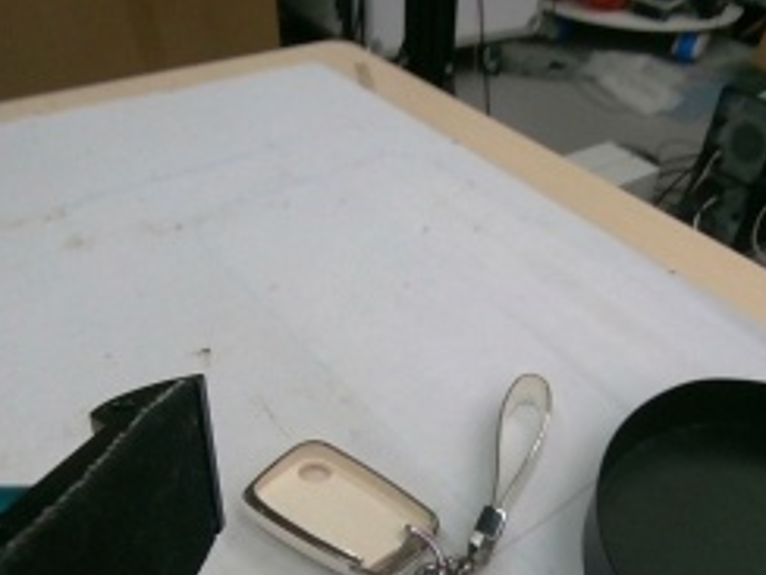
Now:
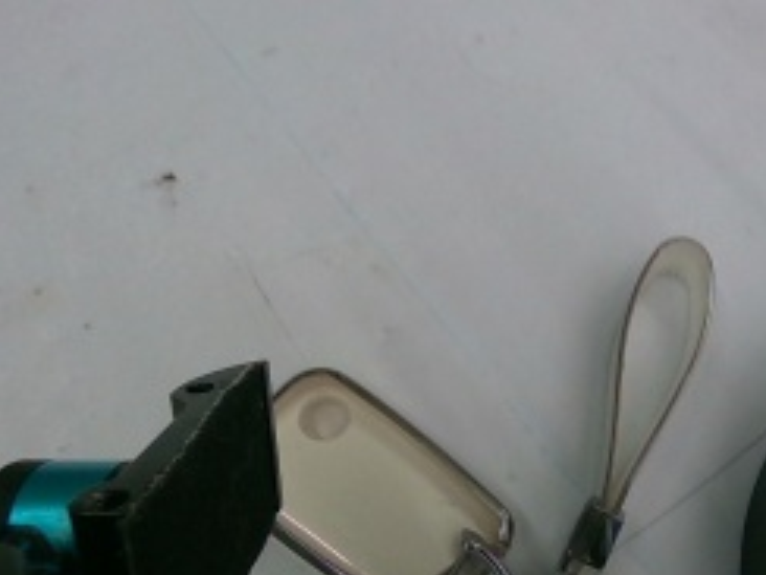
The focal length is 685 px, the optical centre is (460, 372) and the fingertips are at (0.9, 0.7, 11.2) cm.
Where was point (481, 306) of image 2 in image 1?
[412, 418]
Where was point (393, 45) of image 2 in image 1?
[354, 287]
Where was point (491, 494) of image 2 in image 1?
[425, 507]
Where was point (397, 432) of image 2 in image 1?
[363, 475]
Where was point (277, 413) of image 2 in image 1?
[282, 468]
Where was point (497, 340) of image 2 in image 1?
[422, 436]
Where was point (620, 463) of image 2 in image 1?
[501, 488]
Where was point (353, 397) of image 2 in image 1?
[334, 458]
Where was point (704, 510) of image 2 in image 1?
[557, 523]
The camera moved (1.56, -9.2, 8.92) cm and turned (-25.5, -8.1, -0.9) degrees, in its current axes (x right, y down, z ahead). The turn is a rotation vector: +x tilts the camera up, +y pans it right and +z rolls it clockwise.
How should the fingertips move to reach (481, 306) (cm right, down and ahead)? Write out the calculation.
Same point in image 1: (412, 418)
Lens distortion: small
Corrected for the turn = (412, 418) rotated by (25.5, 8.1, 0.9) degrees = (513, 99)
Parallax in y = 99 - 306 = -207 px
Pixels from centre = 99 - 372 = -273 px
Depth = (focal length * move down - pixels from centre * move ahead) / parallax = (685 * (-9.2) - (-273) * 8.92) / (-207) = (-6302 - (-2435.16)) / (-207) = -3866.84 / (-207) = 18.7 cm
Right of the camera = (x - centre x) * depth / focal length = (481 - 460) * 18.7 / 685 = 0.6 cm
Down from the camera = (y - centre y) * depth / focal length = (306 - 372) * 18.7 / 685 = -1.8 cm
From the fingertips = (right, down, depth) - fingertips = (0.6, -1.8, 18.7) - (0.9, 0.7, 11.2) = (-0.3, -2.5, 7.5) cm
Between the fingers? no
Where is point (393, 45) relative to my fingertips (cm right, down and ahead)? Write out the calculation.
Same point in image 1: (354, 287)
Lens distortion: small
Corrected for the turn = (354, 287) rotated by (25.5, 8.1, 0.9) degrees = (448, -64)
Parallax in y = -64 - 45 = -109 px
Pixels from centre = -64 - 372 = -436 px
Depth = (focal length * move down - pixels from centre * move ahead) / parallax = (685 * (-9.2) - (-436) * 8.92) / (-109) = (-6302 - (-3889.12)) / (-109) = -2412.88 / (-109) = 22.1 cm
Right of the camera = (x - centre x) * depth / focal length = (393 - 460) * 22.1 / 685 = -2.2 cm
Down from the camera = (y - centre y) * depth / focal length = (45 - 372) * 22.1 / 685 = -10.5 cm
From the fingertips = (right, down, depth) - fingertips = (-2.2, -10.5, 22.1) - (0.9, 0.7, 11.2) = (-3.1, -11.2, 10.9) cm
Between the fingers? no
